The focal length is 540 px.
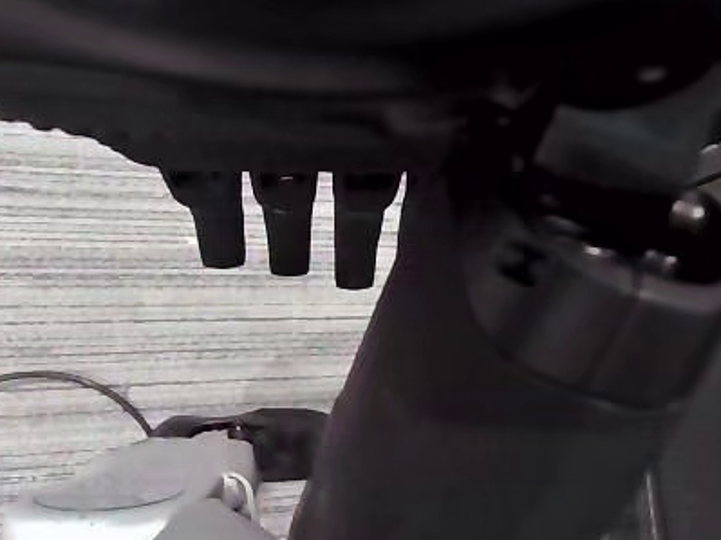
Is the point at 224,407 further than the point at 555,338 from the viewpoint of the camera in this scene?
Yes

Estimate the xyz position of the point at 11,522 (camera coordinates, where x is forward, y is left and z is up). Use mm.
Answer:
(211, 137, -99)

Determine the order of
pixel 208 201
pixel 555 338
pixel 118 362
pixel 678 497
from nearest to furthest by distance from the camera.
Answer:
1. pixel 555 338
2. pixel 208 201
3. pixel 678 497
4. pixel 118 362

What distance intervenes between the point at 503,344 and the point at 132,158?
0.059 metres

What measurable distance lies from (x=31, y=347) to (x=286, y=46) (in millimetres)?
565

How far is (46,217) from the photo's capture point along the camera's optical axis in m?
0.542

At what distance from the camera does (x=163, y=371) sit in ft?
1.762

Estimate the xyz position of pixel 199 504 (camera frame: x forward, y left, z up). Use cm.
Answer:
(22.6, 6.7, -9.8)

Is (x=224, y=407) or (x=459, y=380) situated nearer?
(x=459, y=380)

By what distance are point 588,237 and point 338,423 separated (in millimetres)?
55

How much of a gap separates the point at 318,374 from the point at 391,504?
50.3cm

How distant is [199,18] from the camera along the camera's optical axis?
0.158 feet

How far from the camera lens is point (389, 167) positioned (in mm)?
73

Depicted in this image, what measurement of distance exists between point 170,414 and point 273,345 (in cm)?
12.0

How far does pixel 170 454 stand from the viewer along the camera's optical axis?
293 mm

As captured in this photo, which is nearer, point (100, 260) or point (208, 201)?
point (208, 201)

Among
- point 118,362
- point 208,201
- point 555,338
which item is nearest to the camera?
point 555,338

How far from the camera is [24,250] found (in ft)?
1.742

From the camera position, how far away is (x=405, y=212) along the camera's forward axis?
80 mm

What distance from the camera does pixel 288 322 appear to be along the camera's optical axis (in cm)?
57.5

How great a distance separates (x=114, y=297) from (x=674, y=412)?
0.558 meters

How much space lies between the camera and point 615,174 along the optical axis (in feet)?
0.178

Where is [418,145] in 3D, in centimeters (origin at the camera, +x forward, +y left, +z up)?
(6.6, -0.7, 1.5)
